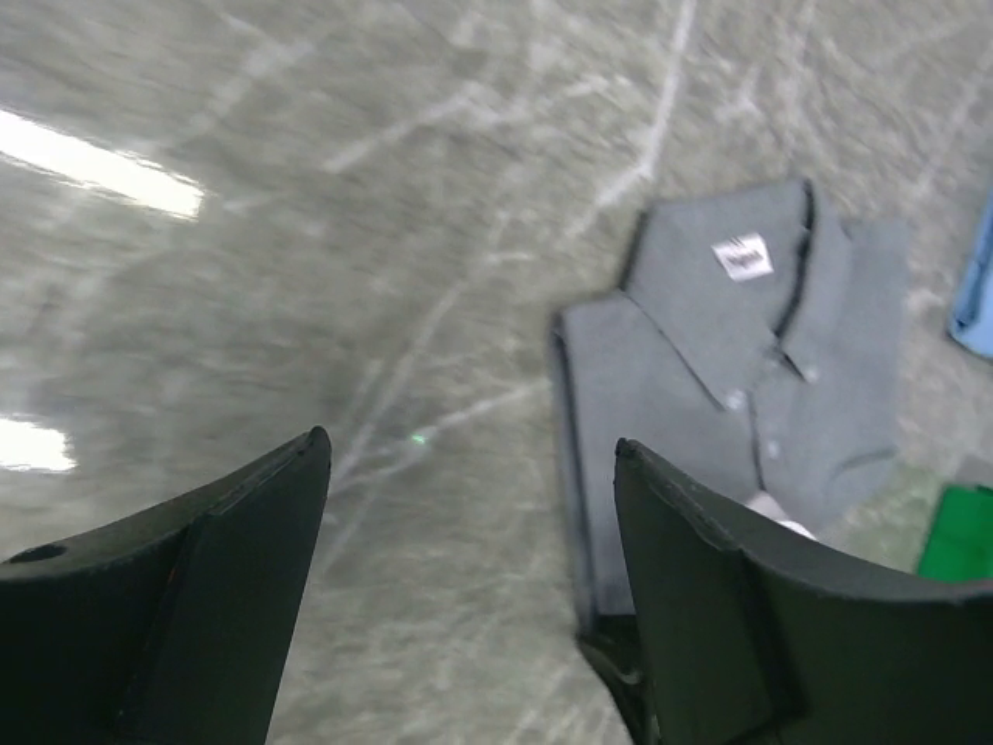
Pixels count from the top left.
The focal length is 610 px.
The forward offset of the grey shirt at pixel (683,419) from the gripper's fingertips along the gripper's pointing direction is 123 mm.
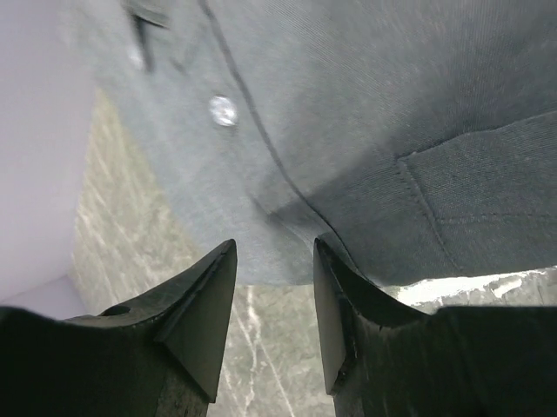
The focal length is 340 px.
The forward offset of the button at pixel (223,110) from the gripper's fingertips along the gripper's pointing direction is 36 mm.
